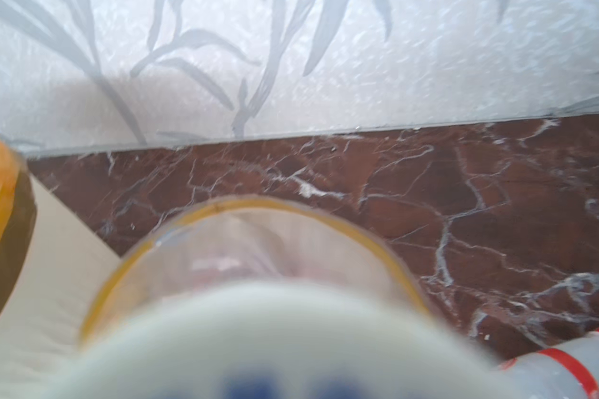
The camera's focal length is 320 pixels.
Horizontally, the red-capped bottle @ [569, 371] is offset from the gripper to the right.
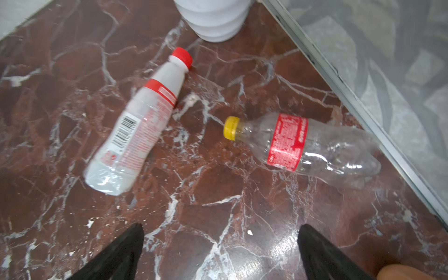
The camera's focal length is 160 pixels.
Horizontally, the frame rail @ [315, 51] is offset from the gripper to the right.
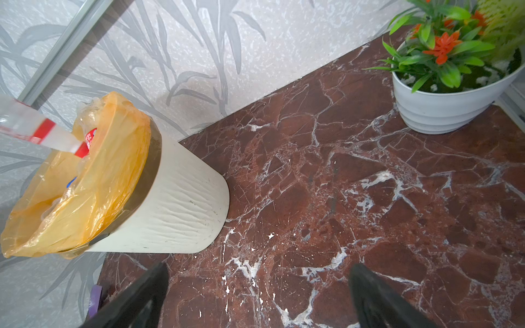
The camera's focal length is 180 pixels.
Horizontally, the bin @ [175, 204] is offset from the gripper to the left.
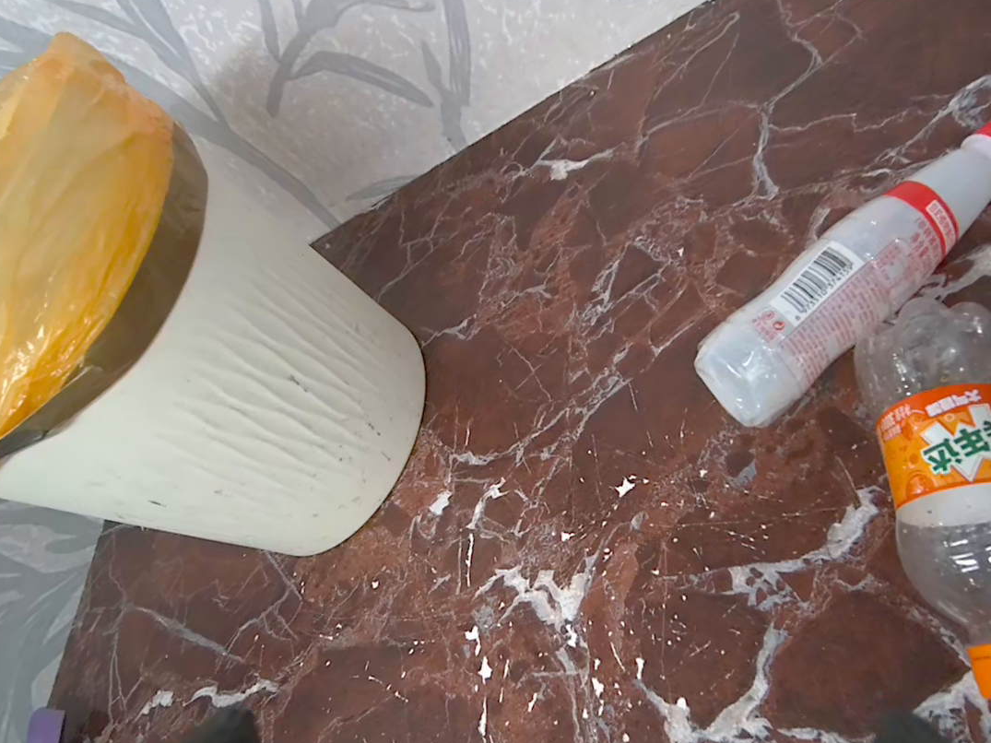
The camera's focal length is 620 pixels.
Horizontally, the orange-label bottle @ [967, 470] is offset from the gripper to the right.
